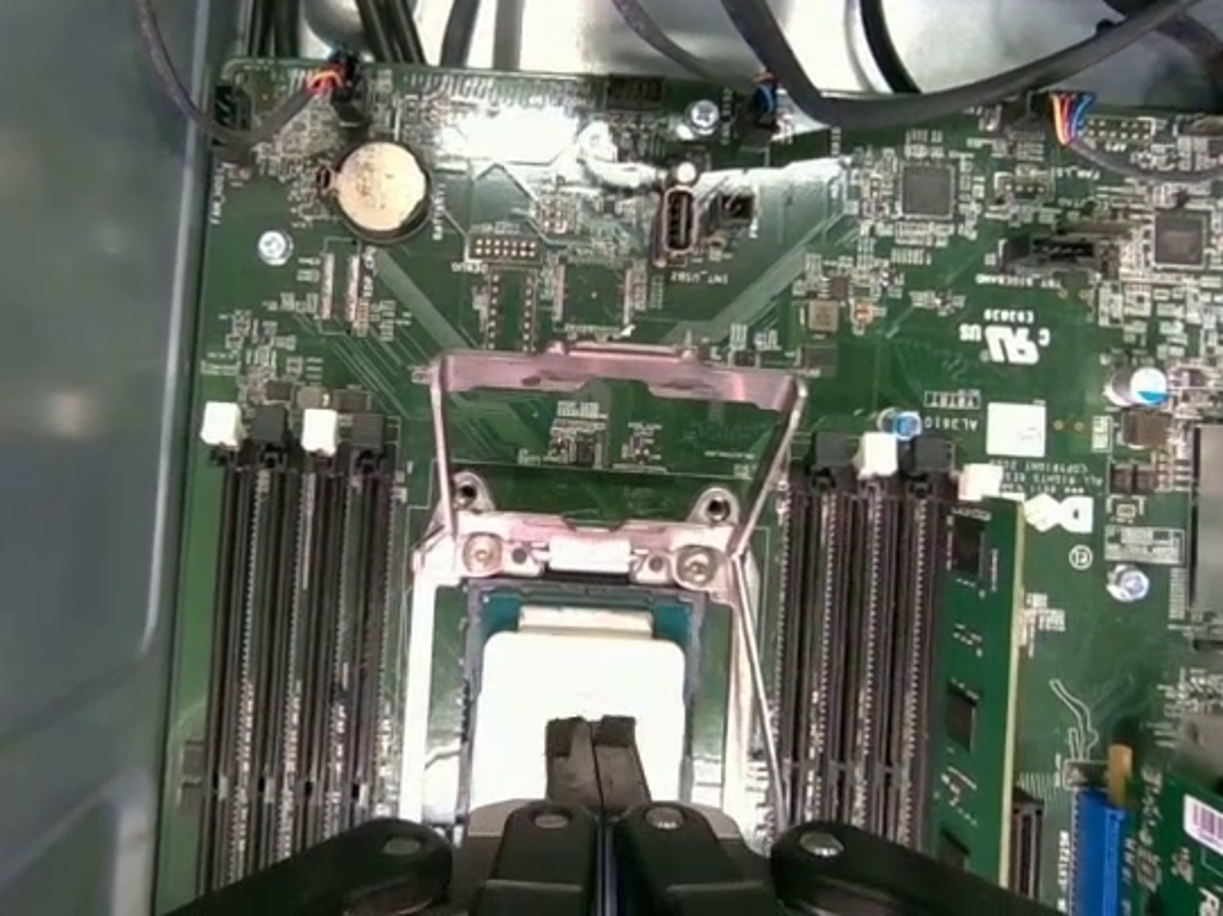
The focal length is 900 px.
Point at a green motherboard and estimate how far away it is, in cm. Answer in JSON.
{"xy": [964, 582], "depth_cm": 18.4}
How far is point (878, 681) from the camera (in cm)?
19.5
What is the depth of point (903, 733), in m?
0.195
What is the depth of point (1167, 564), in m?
0.200
